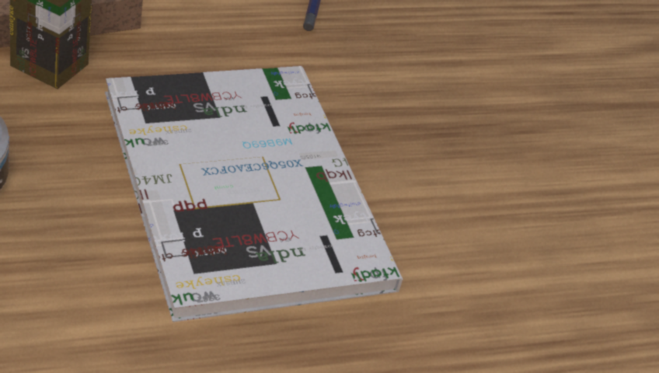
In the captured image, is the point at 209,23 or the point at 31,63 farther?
the point at 209,23

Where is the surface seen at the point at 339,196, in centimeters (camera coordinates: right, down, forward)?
(0.6, 0.7, 80.5)

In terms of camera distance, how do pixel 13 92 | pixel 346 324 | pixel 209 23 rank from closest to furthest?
1. pixel 346 324
2. pixel 13 92
3. pixel 209 23

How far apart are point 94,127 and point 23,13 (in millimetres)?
89

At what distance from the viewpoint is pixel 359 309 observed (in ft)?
2.473

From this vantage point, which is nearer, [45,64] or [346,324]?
[346,324]

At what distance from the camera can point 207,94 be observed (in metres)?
0.858

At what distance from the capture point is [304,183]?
0.808 metres

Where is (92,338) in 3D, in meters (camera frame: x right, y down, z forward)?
(-0.135, 0.087, 0.702)

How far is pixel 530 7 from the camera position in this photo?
40.76 inches

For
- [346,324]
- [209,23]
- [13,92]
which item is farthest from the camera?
[209,23]

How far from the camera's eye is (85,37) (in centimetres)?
85.7

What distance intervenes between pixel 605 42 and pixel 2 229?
0.524 metres

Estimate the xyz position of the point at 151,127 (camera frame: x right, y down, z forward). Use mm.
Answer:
(-119, -39, 822)

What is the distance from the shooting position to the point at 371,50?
0.951m

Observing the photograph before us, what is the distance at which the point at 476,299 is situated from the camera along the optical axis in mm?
777

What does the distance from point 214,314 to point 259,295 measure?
2.9 cm

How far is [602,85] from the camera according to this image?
3.187ft

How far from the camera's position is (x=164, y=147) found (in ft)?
2.659

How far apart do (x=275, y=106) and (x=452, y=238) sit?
157 mm

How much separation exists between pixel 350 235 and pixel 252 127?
11.4 cm

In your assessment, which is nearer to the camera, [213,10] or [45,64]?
[45,64]

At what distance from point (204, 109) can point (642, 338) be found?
0.327m
